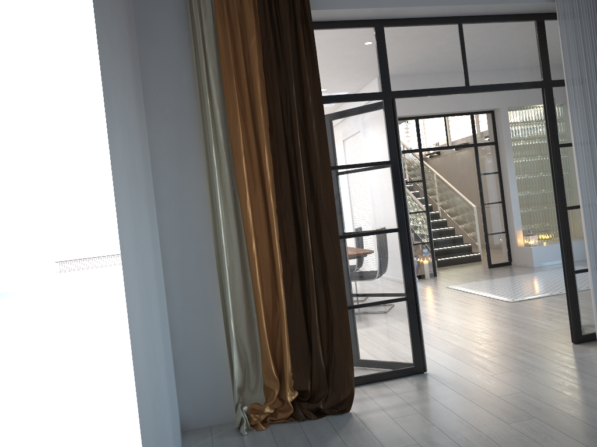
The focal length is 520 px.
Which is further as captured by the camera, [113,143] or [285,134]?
[285,134]

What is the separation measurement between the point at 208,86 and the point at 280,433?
223cm

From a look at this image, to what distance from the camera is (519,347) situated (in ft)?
14.0

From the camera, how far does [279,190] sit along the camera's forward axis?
342cm

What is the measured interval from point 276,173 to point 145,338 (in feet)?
5.73

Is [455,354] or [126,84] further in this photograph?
[455,354]

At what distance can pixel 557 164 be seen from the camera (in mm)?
4186

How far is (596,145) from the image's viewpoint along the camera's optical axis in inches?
157

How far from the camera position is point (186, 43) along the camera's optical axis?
341cm

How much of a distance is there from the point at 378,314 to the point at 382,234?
0.60 meters

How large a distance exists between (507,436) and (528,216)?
6916mm

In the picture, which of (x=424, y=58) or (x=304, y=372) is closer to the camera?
(x=304, y=372)

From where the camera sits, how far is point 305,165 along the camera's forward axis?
11.3 feet

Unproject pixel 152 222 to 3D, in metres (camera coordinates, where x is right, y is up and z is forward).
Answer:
(-0.82, -0.07, 2.89)

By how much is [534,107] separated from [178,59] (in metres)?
7.52

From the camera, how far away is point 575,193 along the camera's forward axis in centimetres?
422

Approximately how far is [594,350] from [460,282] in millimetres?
3806

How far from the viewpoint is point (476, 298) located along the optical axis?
643 centimetres

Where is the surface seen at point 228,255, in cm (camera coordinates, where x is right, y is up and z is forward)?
(-46, -29, 335)

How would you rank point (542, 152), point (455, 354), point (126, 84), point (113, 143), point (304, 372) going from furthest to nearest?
point (542, 152) → point (455, 354) → point (304, 372) → point (126, 84) → point (113, 143)

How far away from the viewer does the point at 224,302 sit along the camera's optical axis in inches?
132

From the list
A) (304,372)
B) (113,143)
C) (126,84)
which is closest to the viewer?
(113,143)

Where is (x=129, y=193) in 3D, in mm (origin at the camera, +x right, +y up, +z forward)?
(-620, 60, 1893)
